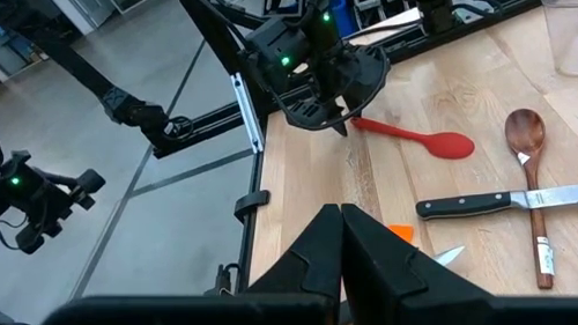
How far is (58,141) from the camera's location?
4.14 metres

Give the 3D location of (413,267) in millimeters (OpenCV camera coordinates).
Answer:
(22, 19, 67)

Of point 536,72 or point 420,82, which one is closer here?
point 536,72

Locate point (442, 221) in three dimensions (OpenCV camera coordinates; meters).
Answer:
(0.173, 0.066, 0.419)

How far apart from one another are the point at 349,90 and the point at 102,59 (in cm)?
557.4

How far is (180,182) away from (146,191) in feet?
0.99

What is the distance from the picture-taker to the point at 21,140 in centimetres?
476.9

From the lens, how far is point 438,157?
0.48m

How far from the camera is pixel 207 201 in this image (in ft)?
7.10

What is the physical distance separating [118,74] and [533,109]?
15.881 feet

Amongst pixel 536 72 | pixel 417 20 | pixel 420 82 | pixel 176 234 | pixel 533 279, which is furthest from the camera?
pixel 176 234

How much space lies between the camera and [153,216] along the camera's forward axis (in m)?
2.32

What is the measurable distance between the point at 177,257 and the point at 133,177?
109.8cm

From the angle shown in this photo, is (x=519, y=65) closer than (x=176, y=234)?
Yes

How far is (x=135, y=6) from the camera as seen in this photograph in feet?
19.61

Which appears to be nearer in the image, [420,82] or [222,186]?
[420,82]

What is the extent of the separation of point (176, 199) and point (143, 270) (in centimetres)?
48.4

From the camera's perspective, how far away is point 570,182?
1.244ft

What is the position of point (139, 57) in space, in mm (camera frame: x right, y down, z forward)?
(-1860, -1309, 4691)

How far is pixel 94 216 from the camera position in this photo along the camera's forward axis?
2.67 meters

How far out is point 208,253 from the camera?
6.074 ft

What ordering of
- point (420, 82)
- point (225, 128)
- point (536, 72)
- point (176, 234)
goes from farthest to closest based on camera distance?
point (176, 234) > point (225, 128) > point (420, 82) > point (536, 72)

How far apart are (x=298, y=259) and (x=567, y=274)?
361mm
